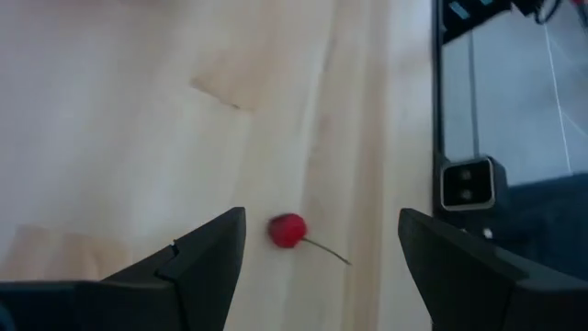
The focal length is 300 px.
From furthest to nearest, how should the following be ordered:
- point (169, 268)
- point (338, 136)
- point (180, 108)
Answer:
1. point (338, 136)
2. point (180, 108)
3. point (169, 268)

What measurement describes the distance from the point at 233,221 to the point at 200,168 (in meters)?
0.09

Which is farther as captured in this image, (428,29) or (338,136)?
(428,29)

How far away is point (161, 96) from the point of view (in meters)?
0.17

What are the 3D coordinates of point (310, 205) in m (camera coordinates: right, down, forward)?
(0.009, 0.025, 0.203)

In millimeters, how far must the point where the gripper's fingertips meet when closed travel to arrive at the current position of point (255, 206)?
80

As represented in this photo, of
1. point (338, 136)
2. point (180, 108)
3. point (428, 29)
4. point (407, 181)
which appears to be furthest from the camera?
point (428, 29)

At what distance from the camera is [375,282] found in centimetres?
22.0

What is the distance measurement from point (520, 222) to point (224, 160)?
24.0cm

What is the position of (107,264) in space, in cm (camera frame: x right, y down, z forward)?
(-8.8, 4.4, 13.6)

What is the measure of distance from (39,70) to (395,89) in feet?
0.86

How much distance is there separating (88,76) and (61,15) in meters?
0.03

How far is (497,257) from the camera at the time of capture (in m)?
0.07

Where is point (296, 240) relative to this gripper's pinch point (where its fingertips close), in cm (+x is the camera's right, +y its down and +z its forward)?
(-1.0, 2.4, 6.7)

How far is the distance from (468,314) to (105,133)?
0.17 metres

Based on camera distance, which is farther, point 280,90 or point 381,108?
point 381,108

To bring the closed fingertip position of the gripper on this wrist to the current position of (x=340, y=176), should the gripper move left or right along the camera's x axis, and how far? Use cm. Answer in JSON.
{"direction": "right", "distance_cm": 2.3}

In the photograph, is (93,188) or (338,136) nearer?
(93,188)

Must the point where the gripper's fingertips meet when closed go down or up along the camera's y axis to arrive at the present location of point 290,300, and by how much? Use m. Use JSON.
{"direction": "down", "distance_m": 0.061}

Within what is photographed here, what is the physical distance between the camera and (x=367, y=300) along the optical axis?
0.696 ft

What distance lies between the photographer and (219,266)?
79 millimetres

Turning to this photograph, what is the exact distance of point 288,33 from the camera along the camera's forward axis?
226 mm

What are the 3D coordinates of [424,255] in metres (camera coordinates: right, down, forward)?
(0.039, 0.026, 0.089)

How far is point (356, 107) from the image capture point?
24.9 cm

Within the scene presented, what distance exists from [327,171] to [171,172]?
0.11 metres

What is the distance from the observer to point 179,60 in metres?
0.17

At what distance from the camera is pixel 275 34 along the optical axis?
21.8 centimetres
